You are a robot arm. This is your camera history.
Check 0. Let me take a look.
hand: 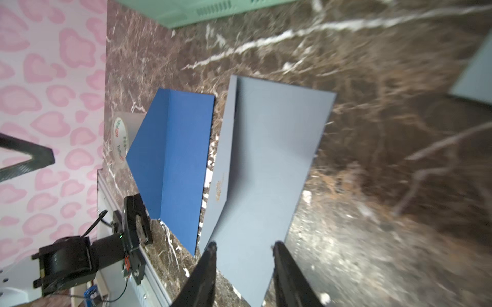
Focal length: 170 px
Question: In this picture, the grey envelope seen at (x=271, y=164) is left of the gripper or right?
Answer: Right

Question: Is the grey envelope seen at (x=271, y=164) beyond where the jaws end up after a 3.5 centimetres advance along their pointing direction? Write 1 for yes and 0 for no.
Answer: 1

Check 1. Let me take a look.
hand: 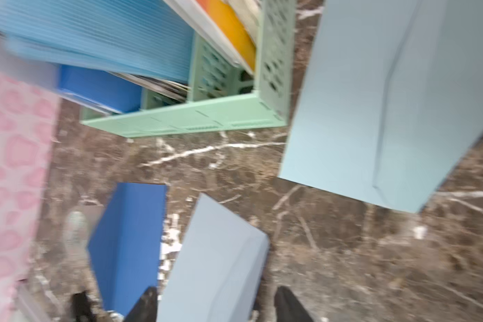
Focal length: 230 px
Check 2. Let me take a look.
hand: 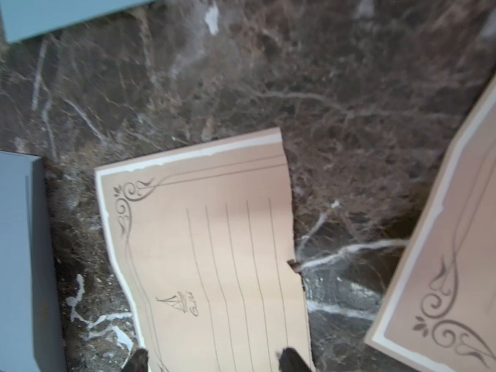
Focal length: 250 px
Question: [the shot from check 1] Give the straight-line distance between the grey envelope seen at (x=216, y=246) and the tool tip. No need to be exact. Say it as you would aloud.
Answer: Twenty-three centimetres

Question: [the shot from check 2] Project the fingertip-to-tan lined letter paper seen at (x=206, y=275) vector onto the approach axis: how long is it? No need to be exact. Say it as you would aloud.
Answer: Seven centimetres

